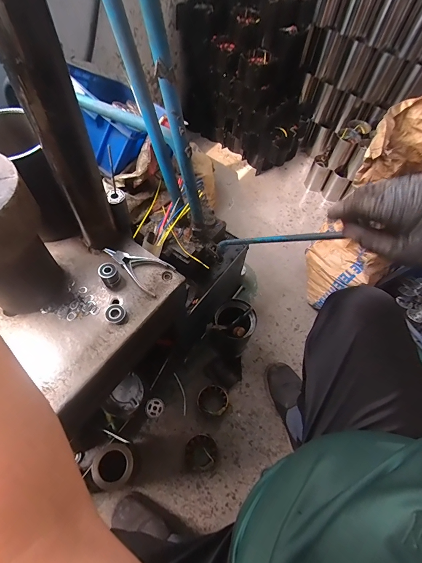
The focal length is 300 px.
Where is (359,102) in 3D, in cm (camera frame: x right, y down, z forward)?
(61.6, -74.0, 122.4)

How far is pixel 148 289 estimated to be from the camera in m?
0.53

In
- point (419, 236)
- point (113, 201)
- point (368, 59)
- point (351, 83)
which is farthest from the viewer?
point (351, 83)

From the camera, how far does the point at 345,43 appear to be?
3.791 feet

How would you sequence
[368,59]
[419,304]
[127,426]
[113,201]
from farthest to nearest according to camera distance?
[368,59] > [419,304] > [127,426] > [113,201]

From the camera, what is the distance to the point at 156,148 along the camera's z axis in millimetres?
562

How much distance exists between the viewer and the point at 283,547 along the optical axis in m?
0.31

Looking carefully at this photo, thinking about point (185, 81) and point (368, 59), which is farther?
point (185, 81)

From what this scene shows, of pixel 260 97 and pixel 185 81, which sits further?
pixel 185 81

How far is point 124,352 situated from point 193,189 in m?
0.49

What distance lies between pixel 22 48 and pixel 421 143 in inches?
35.88

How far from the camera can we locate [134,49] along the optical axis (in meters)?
0.44

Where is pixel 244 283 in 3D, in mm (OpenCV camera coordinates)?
(118, 7, 1060)

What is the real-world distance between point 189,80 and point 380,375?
1449 mm

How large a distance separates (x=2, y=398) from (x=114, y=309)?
0.31 m

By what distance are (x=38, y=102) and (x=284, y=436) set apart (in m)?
0.89

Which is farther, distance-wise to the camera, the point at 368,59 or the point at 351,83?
the point at 351,83

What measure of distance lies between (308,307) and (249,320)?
293 mm

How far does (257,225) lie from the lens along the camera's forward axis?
3.938ft

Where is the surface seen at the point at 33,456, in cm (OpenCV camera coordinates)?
(-10.8, 10.7, 18.1)

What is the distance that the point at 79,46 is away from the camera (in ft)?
3.01

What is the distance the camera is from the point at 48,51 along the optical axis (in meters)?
0.32

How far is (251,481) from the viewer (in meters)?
0.76
